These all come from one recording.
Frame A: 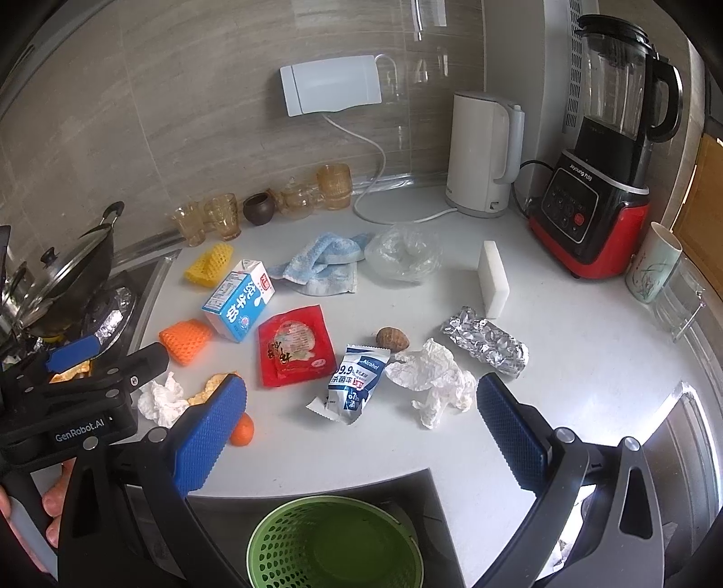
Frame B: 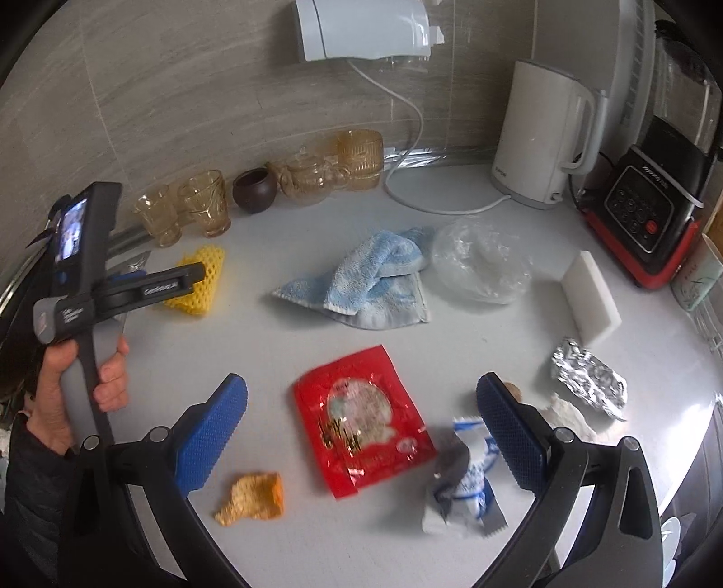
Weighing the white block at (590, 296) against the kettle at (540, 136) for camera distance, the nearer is the white block.
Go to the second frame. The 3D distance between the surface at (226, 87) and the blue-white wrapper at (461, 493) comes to 53.2 centimeters.
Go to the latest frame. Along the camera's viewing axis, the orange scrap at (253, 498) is 17.3 centimeters out.
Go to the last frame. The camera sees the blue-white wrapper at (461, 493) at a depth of 14.3 centimeters.
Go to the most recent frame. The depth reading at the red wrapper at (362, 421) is 21.6 centimeters.
